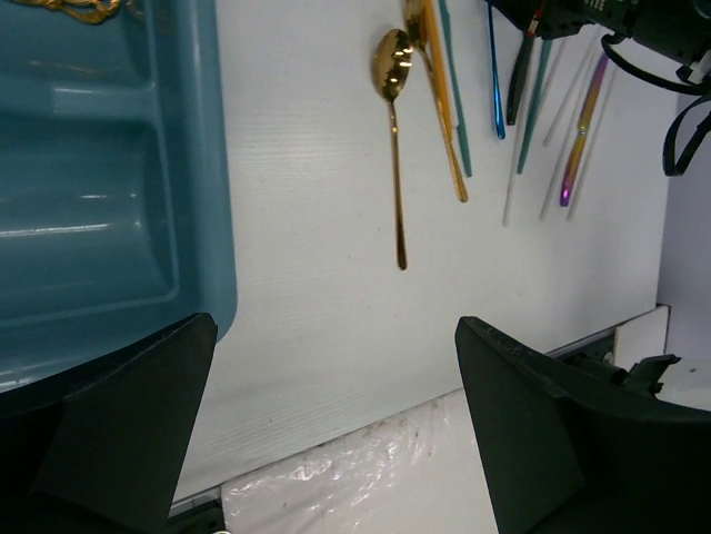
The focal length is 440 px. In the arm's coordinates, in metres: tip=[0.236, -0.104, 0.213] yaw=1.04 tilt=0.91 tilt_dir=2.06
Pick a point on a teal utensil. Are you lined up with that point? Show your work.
Teal utensil: at (448, 38)
Going straight down, the gripper lands at: (231, 280)
Error right in the picture ≈ 0.241 m
Error up in the picture ≈ 0.200 m
Picture right, in the arm's axes = (cos(yaw), sin(yaw)) = (cos(1.04), sin(1.04)) = (0.506, 0.862)
Picture up, in the arm's axes = (-sin(yaw), cos(yaw)) = (-0.862, 0.506)
Move = error right · picture right + error up · picture up = 0.241 · (0.506, 0.862) + 0.200 · (-0.862, 0.506) = (-0.050, 0.309) m
New position = tip + move = (0.236, -0.104) + (-0.050, 0.309) = (0.186, 0.205) m
Distance to move = √((-0.050)² + 0.309²) = 0.313 m
Lined up (within 0.02 m)? 0.313 ≥ 0.02, so no
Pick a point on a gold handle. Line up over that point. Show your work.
Gold handle: at (391, 106)
Going straight down, the gripper lands at: (231, 280)
Error right in the picture ≈ 0.176 m
Error up in the picture ≈ 0.129 m
Picture right, in the arm's axes = (cos(yaw), sin(yaw)) = (cos(1.04), sin(1.04)) = (0.506, 0.862)
Picture up, in the arm's axes = (-sin(yaw), cos(yaw)) = (-0.862, 0.506)
Move = error right · picture right + error up · picture up = 0.176 · (0.506, 0.862) + 0.129 · (-0.862, 0.506) = (-0.022, 0.217) m
New position = tip + move = (0.236, -0.104) + (-0.022, 0.217) = (0.214, 0.113) m
Distance to move = √((-0.022)² + 0.217²) = 0.218 m
Lined up already (within 0.02 m)? 0.218 ≥ 0.02, so no
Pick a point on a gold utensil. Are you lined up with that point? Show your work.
Gold utensil: at (393, 56)
Going straight down, the gripper lands at: (231, 280)
Error right in the picture ≈ 0.162 m
Error up in the picture ≈ 0.163 m
Picture right, in the arm's axes = (cos(yaw), sin(yaw)) = (cos(1.04), sin(1.04)) = (0.506, 0.862)
Picture up, in the arm's axes = (-sin(yaw), cos(yaw)) = (-0.862, 0.506)
Move = error right · picture right + error up · picture up = 0.162 · (0.506, 0.862) + 0.163 · (-0.862, 0.506) = (-0.059, 0.222) m
New position = tip + move = (0.236, -0.104) + (-0.059, 0.222) = (0.177, 0.118) m
Distance to move = √((-0.059)² + 0.222²) = 0.230 m
Lined up (within 0.02 m)? 0.230 ≥ 0.02, so no
